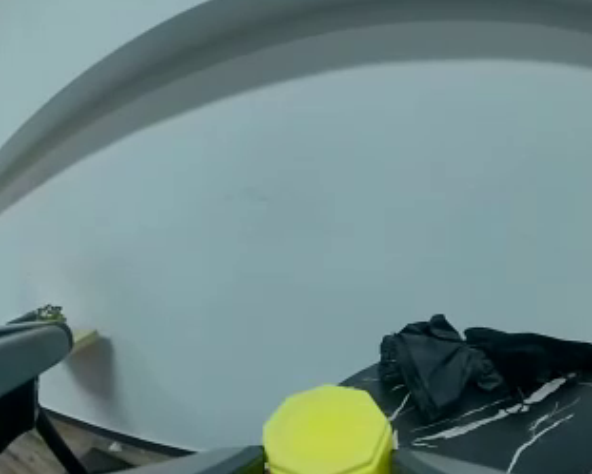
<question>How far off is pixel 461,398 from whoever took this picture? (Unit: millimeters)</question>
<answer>339 millimeters</answer>
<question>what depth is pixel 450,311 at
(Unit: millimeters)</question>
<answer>620 millimeters</answer>
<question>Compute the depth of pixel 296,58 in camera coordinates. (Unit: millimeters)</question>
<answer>650 millimeters</answer>
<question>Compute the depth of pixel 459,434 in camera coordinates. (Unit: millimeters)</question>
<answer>275 millimeters</answer>
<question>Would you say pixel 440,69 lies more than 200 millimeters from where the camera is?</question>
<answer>Yep</answer>
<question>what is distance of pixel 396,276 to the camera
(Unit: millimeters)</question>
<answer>652 millimeters</answer>
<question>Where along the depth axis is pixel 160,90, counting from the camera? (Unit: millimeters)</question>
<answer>772 millimeters</answer>
